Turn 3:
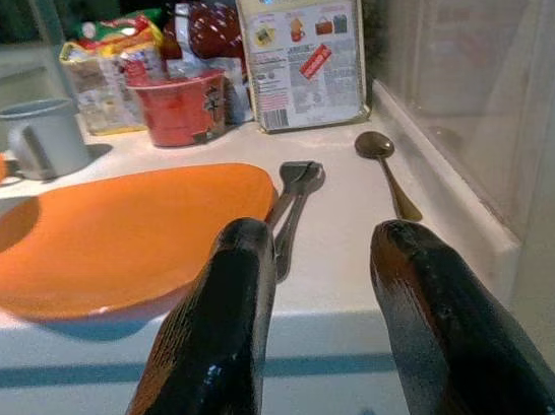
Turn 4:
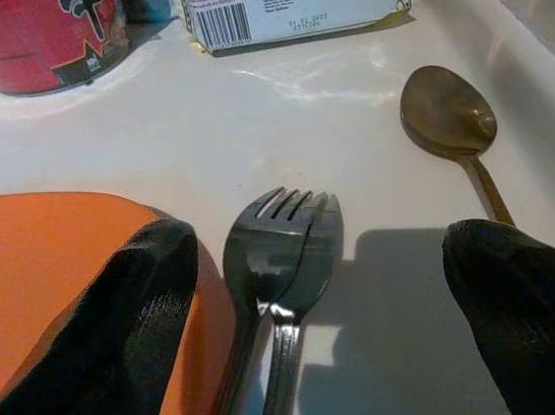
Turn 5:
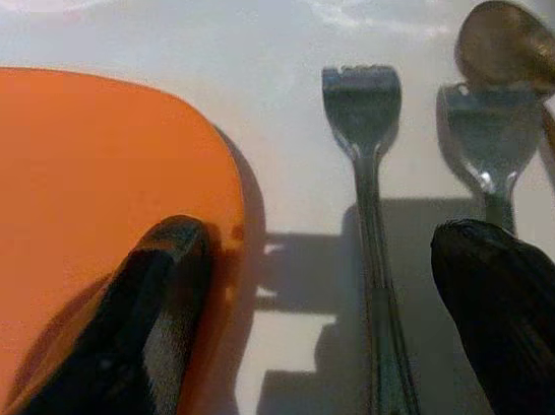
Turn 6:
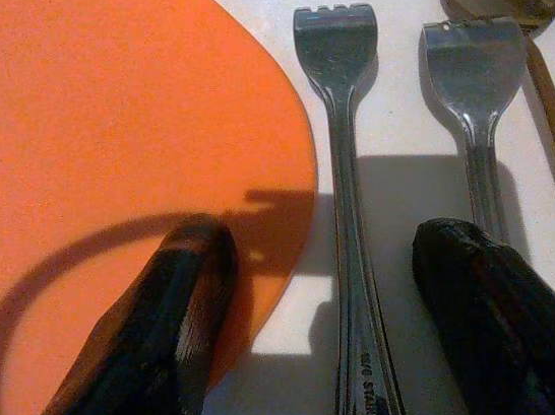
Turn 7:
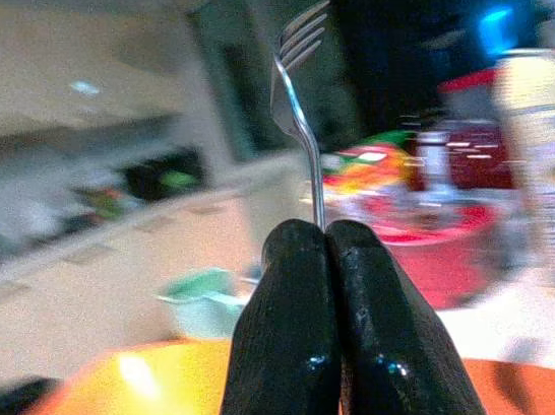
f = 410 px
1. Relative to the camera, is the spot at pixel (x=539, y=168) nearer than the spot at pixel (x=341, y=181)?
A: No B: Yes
B
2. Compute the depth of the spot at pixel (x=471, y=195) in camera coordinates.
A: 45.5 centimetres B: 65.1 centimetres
A
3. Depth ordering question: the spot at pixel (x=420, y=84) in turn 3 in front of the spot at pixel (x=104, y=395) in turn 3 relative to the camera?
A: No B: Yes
A
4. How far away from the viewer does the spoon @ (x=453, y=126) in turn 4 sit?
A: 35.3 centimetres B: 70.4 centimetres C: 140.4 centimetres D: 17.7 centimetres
D
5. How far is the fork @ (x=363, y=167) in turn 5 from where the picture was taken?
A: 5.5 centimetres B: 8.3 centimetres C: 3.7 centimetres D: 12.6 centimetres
D
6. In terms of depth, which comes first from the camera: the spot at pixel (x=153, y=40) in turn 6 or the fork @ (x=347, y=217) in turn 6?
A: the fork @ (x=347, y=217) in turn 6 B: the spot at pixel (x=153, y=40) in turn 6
A
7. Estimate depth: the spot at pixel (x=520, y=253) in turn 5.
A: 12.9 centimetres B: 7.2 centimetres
B
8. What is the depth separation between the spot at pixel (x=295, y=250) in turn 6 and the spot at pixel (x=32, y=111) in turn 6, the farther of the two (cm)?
2.1 centimetres
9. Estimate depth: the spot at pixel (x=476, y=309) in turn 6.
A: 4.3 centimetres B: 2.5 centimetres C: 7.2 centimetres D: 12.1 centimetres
C
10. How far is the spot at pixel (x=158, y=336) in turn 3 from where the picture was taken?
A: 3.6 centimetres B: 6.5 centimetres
B
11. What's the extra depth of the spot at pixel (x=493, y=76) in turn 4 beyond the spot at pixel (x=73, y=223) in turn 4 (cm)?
2.5 centimetres
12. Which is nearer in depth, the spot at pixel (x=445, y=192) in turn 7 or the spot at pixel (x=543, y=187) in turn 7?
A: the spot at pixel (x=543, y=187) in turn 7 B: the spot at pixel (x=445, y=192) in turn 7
A
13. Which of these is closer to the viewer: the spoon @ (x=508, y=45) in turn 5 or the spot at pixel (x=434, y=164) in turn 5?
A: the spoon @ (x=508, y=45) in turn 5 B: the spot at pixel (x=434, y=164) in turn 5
B
